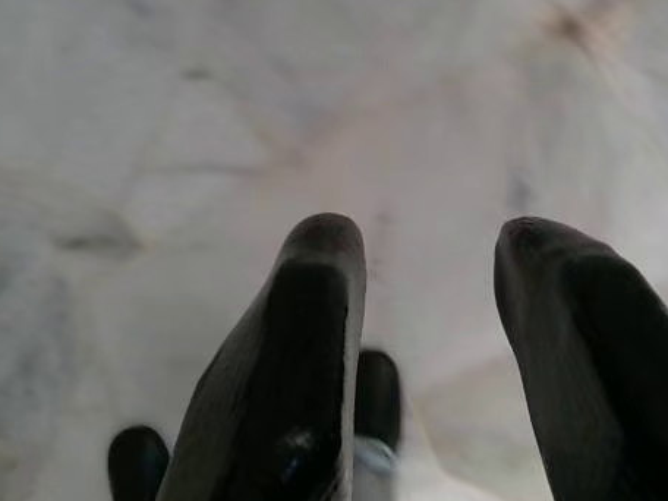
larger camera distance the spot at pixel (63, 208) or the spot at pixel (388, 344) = the spot at pixel (63, 208)
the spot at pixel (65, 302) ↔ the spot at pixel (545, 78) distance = 662 mm
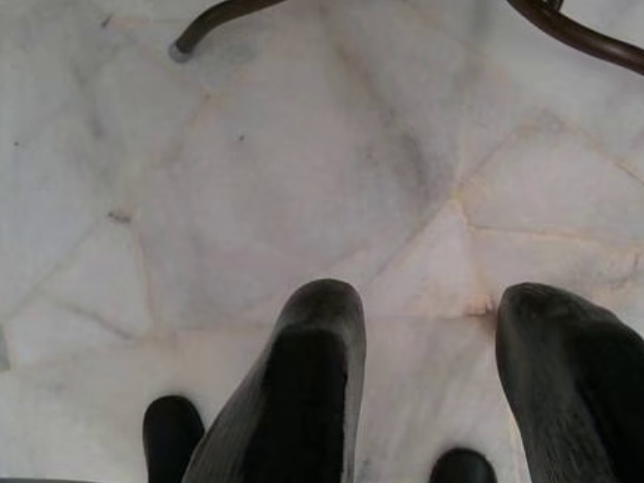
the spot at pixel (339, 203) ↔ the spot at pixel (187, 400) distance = 290 mm
